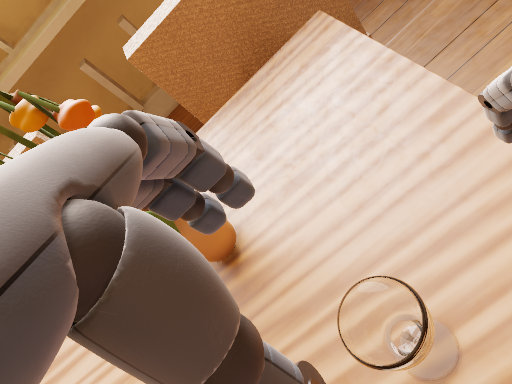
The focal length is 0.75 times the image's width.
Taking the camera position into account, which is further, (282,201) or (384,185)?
(282,201)

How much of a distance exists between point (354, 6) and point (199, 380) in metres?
2.272

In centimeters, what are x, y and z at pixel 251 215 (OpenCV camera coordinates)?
(-0.9, 4.5, 74.0)

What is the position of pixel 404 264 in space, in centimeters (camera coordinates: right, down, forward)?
(20.1, 9.8, 52.5)

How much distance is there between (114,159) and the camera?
3.54 inches

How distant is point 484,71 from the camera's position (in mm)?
1418

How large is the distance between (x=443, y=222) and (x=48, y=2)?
2503 millimetres

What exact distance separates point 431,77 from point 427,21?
1.278m

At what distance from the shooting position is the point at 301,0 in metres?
1.025

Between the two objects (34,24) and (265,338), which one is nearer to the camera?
(265,338)

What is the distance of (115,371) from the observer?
2.525 feet

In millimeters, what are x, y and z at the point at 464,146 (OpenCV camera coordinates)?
(296, -65, 549)

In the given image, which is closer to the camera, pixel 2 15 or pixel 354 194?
pixel 354 194

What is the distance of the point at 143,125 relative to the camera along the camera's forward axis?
12.0 cm

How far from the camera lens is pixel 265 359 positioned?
91 mm

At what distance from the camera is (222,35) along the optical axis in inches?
39.48

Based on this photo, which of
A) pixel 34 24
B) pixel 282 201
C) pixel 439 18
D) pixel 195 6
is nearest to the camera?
pixel 282 201

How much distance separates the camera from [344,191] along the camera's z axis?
637 mm

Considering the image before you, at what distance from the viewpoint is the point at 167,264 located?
0.239 feet

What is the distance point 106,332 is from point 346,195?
1.934ft

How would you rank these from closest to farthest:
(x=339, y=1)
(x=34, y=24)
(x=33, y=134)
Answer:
1. (x=339, y=1)
2. (x=33, y=134)
3. (x=34, y=24)

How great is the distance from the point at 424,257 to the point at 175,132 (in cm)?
46.5

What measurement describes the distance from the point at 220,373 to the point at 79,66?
2601mm
